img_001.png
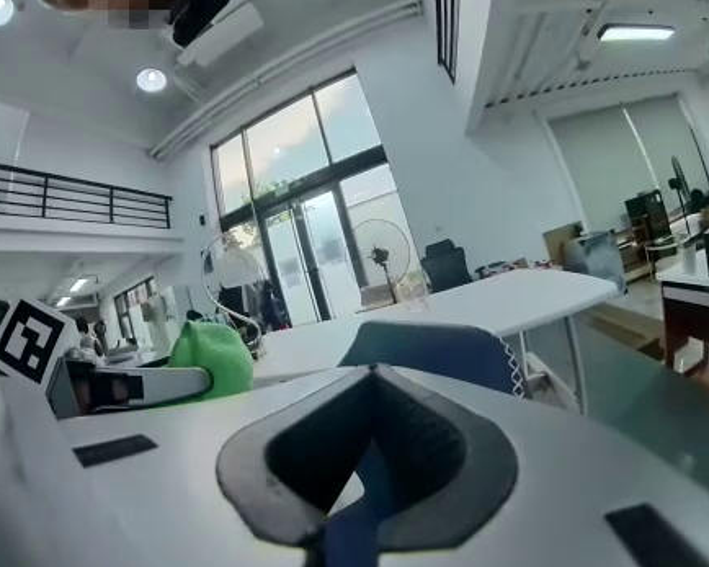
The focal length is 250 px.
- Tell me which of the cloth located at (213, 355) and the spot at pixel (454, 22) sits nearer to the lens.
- The cloth located at (213, 355).
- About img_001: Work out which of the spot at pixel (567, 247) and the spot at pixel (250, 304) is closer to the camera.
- The spot at pixel (567, 247).
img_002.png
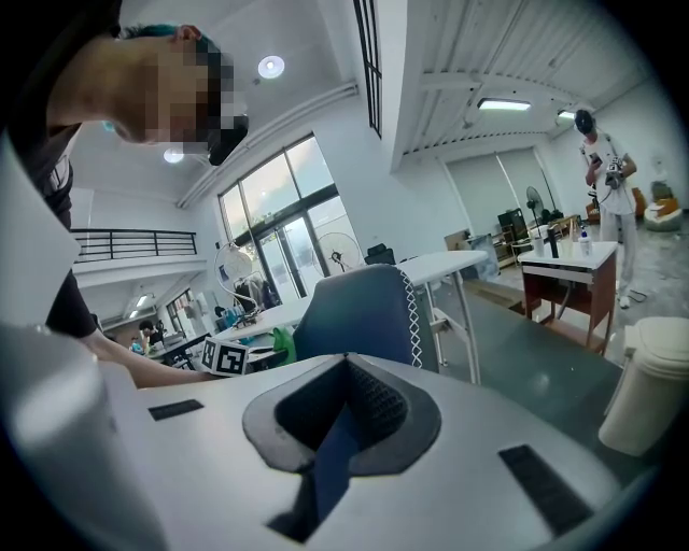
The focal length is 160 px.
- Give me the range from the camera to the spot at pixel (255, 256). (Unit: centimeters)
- 403 cm.
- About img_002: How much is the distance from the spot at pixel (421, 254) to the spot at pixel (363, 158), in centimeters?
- 241 cm.
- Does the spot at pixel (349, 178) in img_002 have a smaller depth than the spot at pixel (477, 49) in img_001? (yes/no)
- No.
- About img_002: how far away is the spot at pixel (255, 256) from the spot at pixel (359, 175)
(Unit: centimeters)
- 326 cm.
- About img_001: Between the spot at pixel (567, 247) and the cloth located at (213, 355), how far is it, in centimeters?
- 364 cm.
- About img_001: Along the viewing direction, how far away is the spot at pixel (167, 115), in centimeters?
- 424 cm.
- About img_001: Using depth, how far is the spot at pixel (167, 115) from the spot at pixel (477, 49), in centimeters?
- 645 cm.
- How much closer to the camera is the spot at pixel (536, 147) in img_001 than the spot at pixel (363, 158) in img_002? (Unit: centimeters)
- 54 cm.
